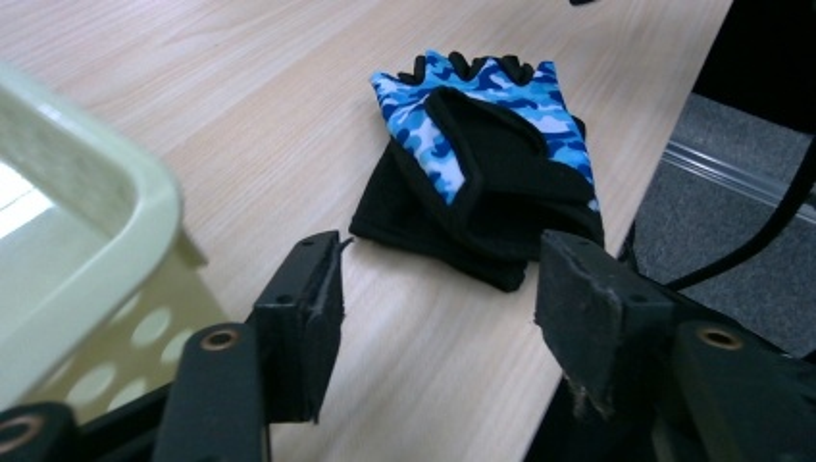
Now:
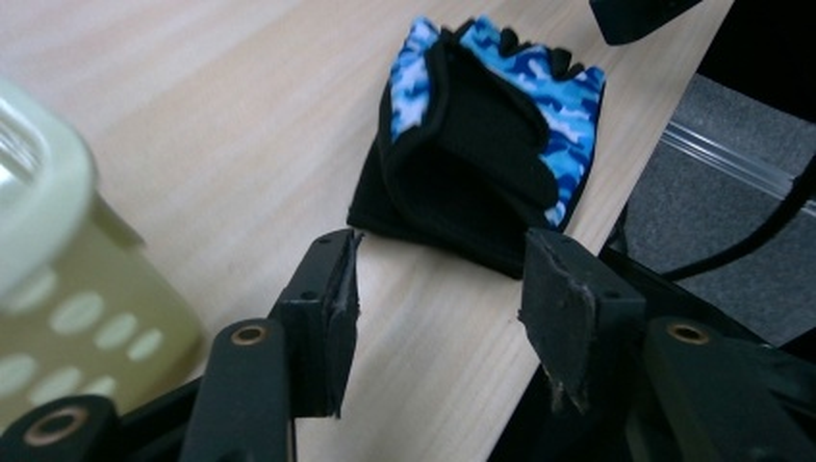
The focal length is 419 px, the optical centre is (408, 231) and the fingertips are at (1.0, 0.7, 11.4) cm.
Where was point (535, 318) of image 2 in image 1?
[553, 322]
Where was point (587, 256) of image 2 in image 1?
[608, 259]
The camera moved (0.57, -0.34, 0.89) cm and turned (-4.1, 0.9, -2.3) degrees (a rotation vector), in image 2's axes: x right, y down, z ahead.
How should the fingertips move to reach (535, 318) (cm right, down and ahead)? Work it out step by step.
Same point in image 1: (553, 322)
Lens distortion: small
With the camera's turn undone = (553, 322) rotated by (4.1, -0.9, 2.3) degrees = (541, 296)
Parallax in y = 296 - 318 = -22 px
Pixels from centre = 296 - 231 = 65 px
Depth = (focal length * move down - pixels from centre * move ahead) / parallax = (419 * (-0.34) - 65 * 0.89) / (-22) = (-142.46 - 57.85) / (-22) = -200.31 / (-22) = 9.1 cm
Right of the camera = (x - centre x) * depth / focal length = (535 - 408) * 9.1 / 419 = 2.8 cm
Down from the camera = (y - centre y) * depth / focal length = (318 - 231) * 9.1 / 419 = 1.9 cm
From the fingertips = (right, down, depth) - fingertips = (2.8, 1.9, 9.1) - (1.0, 0.7, 11.4) = (1.8, 1.2, -2.3) cm
If I closed now, would that point be between the fingertips? maybe
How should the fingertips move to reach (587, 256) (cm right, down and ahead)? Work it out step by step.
Same point in image 1: (608, 259)
Lens distortion: small
With the camera's turn undone = (608, 259) rotated by (4.1, -0.9, 2.3) degrees = (599, 237)
Parallax in y = 237 - 256 = -19 px
Pixels from centre = 237 - 231 = 6 px
Depth = (focal length * move down - pixels from centre * move ahead) / parallax = (419 * (-0.34) - 6 * 0.89) / (-19) = (-142.46 - 5.34) / (-19) = -147.8 / (-19) = 7.8 cm
Right of the camera = (x - centre x) * depth / focal length = (587 - 408) * 7.8 / 419 = 3.3 cm
Down from the camera = (y - centre y) * depth / focal length = (256 - 231) * 7.8 / 419 = 0.5 cm
From the fingertips = (right, down, depth) - fingertips = (3.3, 0.5, 7.8) - (1.0, 0.7, 11.4) = (2.3, -0.2, -3.6) cm
If I closed now, would that point be between the fingertips? maybe
